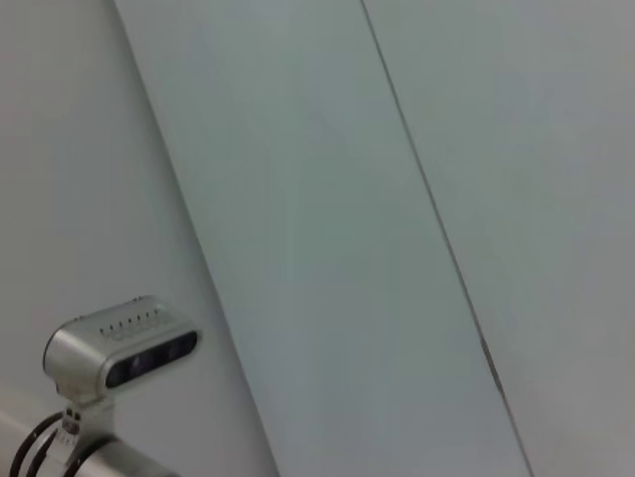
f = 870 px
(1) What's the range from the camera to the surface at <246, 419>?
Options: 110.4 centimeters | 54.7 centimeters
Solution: 110.4 centimeters
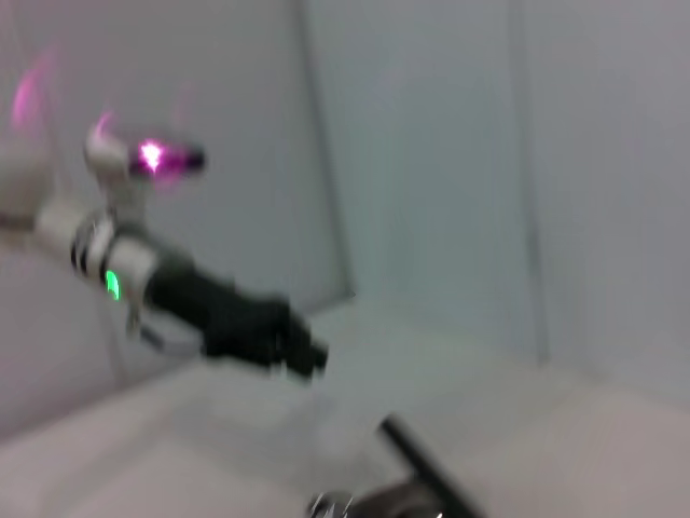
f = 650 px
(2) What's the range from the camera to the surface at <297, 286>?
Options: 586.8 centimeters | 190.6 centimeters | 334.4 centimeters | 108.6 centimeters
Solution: 108.6 centimeters
